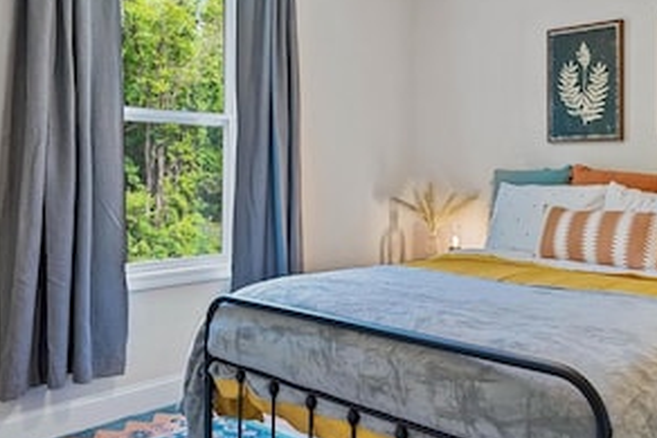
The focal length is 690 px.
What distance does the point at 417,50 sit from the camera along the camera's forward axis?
4.71m

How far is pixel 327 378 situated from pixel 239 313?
0.49 meters

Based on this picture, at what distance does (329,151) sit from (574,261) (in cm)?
171

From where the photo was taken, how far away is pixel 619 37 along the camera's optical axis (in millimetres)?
3606

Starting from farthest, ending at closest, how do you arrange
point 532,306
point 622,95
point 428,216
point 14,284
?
1. point 428,216
2. point 622,95
3. point 14,284
4. point 532,306

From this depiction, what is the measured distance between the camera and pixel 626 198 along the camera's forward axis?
314 centimetres

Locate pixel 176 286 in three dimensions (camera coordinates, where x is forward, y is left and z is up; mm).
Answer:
(3606, 738, -328)

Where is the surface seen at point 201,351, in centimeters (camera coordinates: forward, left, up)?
(269, 46, -49)

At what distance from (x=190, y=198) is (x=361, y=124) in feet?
4.07

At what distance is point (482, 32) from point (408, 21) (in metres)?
0.59

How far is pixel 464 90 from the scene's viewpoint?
4.43 m

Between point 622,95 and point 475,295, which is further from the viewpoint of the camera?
point 622,95

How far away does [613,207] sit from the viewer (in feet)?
10.4

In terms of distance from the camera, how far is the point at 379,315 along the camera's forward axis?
7.21 ft

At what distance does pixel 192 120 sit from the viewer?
3.65 m

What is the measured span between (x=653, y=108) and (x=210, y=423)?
269 cm

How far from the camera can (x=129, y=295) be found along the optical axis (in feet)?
11.2

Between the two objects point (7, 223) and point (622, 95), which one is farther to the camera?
point (622, 95)

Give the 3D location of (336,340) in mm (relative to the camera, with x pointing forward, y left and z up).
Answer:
(2145, -35, -365)

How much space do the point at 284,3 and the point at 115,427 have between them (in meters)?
2.28

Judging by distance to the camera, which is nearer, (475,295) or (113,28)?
(475,295)

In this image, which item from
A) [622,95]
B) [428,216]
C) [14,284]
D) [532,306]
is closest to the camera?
[532,306]

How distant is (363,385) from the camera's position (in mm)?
2047
